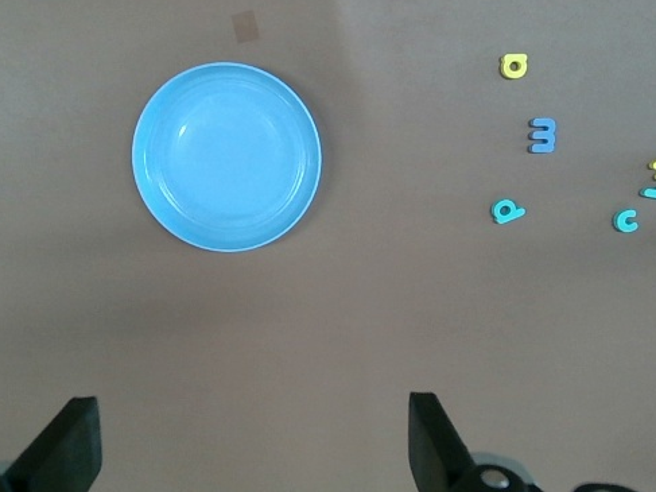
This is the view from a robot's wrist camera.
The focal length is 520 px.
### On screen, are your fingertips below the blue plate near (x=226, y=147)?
yes

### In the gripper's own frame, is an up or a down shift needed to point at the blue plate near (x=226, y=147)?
up

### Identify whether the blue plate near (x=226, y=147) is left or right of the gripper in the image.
left

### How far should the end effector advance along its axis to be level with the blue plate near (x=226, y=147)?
0.407 m

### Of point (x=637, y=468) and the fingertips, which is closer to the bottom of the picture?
point (x=637, y=468)

